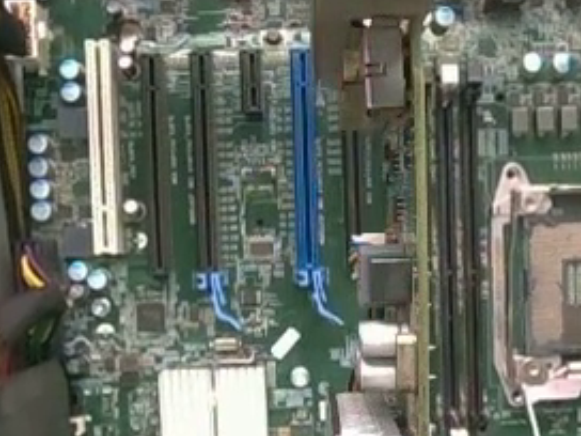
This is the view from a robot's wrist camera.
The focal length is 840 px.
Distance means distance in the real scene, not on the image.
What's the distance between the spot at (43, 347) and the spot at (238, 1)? 16.1 centimetres.
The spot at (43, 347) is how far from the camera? 32.1 centimetres.
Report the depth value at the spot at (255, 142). 35.5 centimetres.
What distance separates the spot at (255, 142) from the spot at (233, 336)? 8.2 centimetres.
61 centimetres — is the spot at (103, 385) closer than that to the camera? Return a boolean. True
